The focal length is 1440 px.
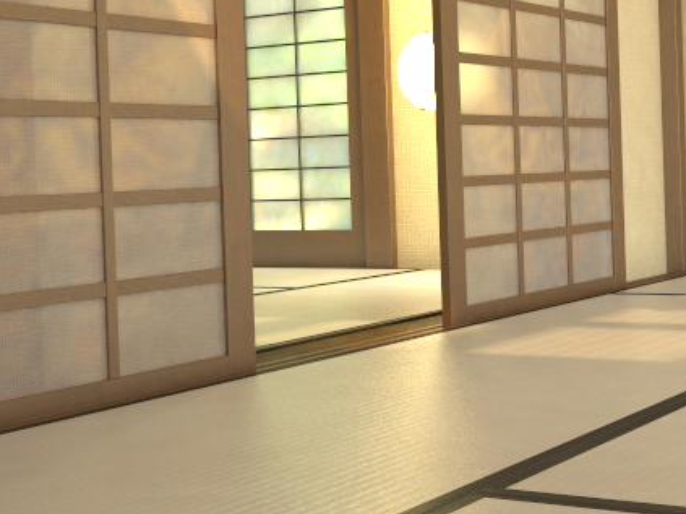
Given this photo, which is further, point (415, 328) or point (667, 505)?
point (415, 328)

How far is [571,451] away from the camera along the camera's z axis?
2242 mm

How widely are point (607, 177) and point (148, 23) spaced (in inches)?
97.6

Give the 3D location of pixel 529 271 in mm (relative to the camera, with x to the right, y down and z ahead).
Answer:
(587, 45, 4540)

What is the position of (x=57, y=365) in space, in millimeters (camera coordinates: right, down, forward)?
(-550, 209, 2778)

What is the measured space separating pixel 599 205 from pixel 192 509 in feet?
10.9

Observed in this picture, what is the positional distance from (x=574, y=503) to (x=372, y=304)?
9.67 ft

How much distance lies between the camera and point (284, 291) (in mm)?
5494

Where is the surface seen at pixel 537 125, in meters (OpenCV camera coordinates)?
(0.62, -0.42, 4.58)

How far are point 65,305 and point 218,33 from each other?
752mm

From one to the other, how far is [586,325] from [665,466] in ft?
6.19

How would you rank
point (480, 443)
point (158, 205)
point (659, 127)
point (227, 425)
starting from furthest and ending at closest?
point (659, 127) → point (158, 205) → point (227, 425) → point (480, 443)

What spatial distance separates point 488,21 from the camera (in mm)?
4307

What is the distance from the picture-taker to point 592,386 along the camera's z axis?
2.88 meters

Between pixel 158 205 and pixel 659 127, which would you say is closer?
pixel 158 205

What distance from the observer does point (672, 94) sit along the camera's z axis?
5.79 m

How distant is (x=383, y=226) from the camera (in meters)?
6.59

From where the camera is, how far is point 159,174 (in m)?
3.03

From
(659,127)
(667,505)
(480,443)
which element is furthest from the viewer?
(659,127)

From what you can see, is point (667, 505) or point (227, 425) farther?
point (227, 425)

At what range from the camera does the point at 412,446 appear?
233 centimetres

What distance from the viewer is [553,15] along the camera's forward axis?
4689mm

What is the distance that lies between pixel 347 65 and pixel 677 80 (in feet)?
5.31
